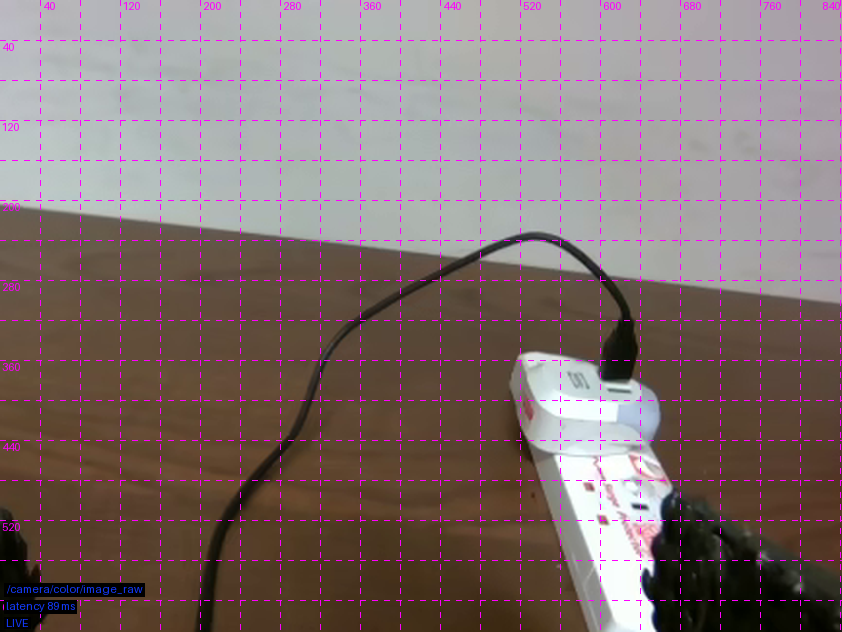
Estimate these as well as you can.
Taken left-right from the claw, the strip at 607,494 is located 14.2 cm to the right.
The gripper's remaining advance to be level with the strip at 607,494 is 19.1 cm.
